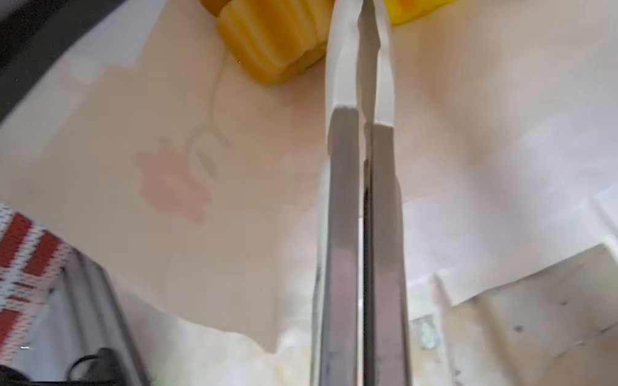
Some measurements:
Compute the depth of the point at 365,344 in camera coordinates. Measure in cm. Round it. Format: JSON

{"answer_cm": 9}

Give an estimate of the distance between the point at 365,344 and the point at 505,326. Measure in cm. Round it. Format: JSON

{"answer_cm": 10}

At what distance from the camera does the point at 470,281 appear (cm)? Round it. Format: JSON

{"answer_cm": 18}

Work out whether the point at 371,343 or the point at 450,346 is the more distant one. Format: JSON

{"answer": "point at 450,346"}

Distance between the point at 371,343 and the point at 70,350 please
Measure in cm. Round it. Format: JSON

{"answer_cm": 45}

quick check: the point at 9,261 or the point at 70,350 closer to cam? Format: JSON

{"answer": "point at 70,350"}

